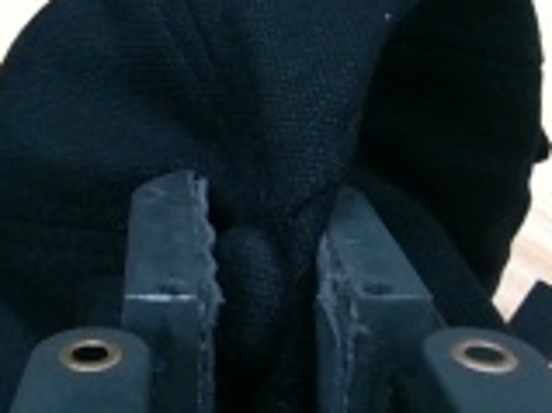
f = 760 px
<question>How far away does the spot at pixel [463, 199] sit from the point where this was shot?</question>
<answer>around 18.9 cm</answer>
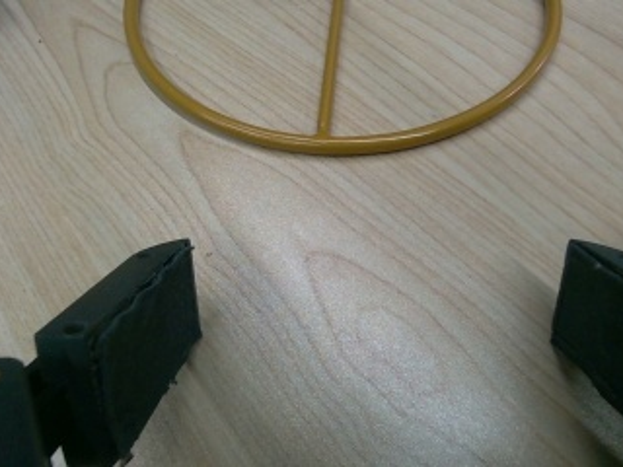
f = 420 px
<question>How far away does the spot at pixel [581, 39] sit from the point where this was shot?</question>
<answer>around 14.2 cm</answer>
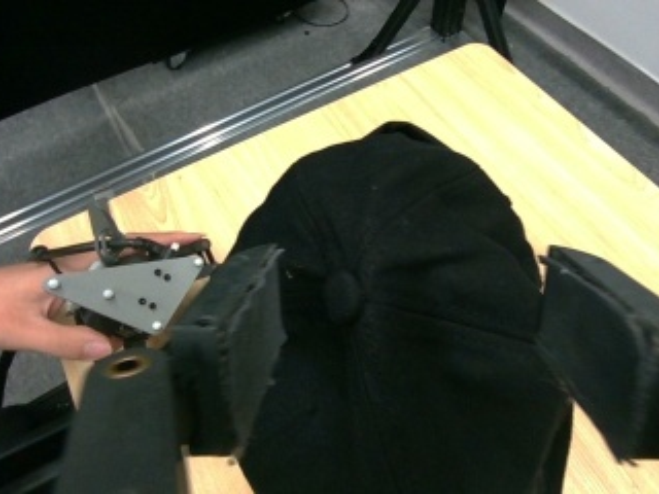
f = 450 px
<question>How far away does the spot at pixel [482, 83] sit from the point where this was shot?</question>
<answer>around 55.5 cm</answer>
